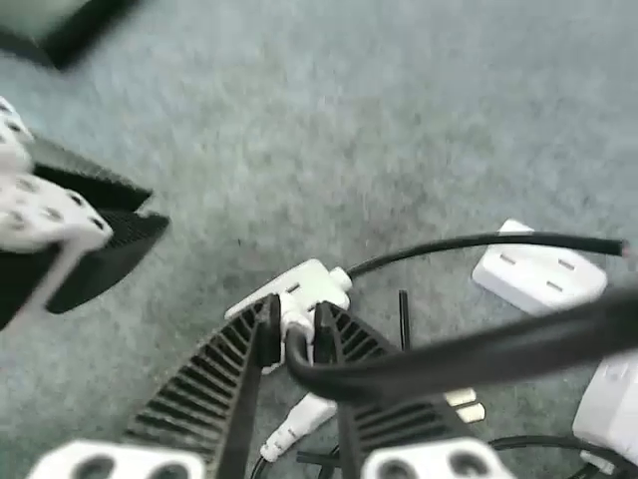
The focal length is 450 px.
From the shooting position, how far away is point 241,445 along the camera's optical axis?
0.291 ft

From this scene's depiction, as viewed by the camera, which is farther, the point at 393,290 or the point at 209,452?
the point at 393,290

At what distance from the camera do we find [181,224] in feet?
0.736

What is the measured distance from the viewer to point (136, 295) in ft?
0.683

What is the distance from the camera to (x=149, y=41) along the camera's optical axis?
0.284 meters

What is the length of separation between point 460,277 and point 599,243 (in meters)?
0.066

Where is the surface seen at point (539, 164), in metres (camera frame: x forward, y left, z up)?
(0.241, -0.113, 0.040)

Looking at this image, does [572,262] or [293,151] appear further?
[293,151]

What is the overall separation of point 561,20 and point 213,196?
0.820ft

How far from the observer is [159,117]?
0.255 m

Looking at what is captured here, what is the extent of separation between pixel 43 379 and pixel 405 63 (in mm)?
252

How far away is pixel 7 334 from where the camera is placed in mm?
202

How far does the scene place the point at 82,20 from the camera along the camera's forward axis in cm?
27.0

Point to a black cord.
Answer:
(448, 365)

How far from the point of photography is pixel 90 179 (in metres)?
0.154

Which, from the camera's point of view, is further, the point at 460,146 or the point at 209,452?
the point at 460,146

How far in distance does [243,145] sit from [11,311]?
152 mm

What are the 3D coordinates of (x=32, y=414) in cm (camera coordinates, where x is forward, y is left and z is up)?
(18.7, 12.4, -7.3)
